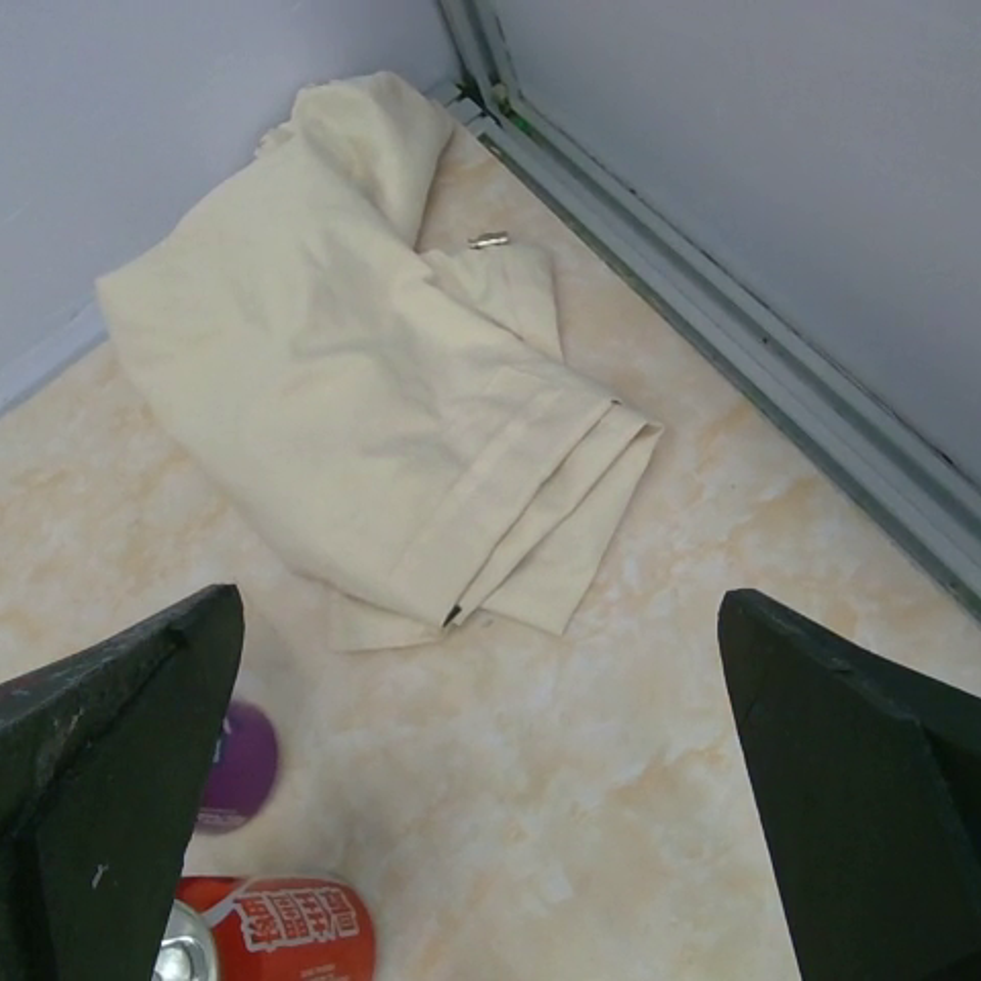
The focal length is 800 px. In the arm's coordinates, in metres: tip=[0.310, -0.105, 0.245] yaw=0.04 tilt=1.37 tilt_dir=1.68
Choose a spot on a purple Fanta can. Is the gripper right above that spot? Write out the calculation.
Purple Fanta can: pixel (246, 761)
Going straight down, the gripper lands at: (653, 780)
Offset right in the picture ≈ -0.185 m
Offset up in the picture ≈ 0.012 m
Picture right, in the arm's axes = (cos(yaw), sin(yaw)) = (cos(0.04), sin(0.04)) = (0.999, 0.040)
Picture up, in the arm's axes = (-sin(yaw), cos(yaw)) = (-0.040, 0.999)
Move = offset right * picture right + offset up * picture up = -0.185 * (0.999, 0.040) + 0.012 * (-0.040, 0.999) = (-0.185, 0.005) m
Target = tip + move = (0.310, -0.105) + (-0.185, 0.005) = (0.125, -0.100) m
Distance to move = sqrt((-0.185)^2 + 0.005^2) = 0.185 m
Lined up (within 0.02 m)? 0.185 >= 0.02, so no
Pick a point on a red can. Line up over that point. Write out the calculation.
Red can: pixel (278, 928)
Going straight down, the gripper lands at: (653, 780)
Offset right in the picture ≈ -0.124 m
Offset up in the picture ≈ -0.056 m
Picture right, in the arm's axes = (cos(yaw), sin(yaw)) = (cos(0.04), sin(0.04)) = (0.999, 0.040)
Picture up, in the arm's axes = (-sin(yaw), cos(yaw)) = (-0.040, 0.999)
Move = offset right * picture right + offset up * picture up = -0.124 * (0.999, 0.040) + (-0.056) * (-0.040, 0.999) = (-0.122, -0.061) m
Target = tip + move = (0.310, -0.105) + (-0.122, -0.061) = (0.188, -0.166) m
Distance to move = sqrt((-0.122)^2 + (-0.061)^2) = 0.136 m
Already lined up (within 0.02 m)? 0.136 >= 0.02, so no
